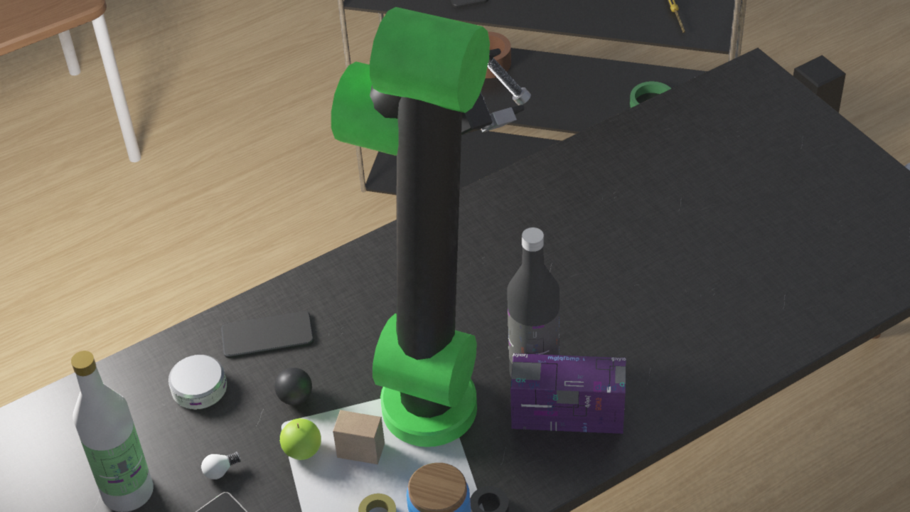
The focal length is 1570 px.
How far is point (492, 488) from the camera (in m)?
2.240
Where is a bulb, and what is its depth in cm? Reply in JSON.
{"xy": [218, 464], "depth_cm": 227.4}
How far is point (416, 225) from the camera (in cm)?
208.3
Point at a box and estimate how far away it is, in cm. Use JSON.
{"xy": [359, 436], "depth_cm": 225.9}
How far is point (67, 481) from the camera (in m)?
2.305
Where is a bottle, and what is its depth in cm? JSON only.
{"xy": [109, 439], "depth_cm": 214.2}
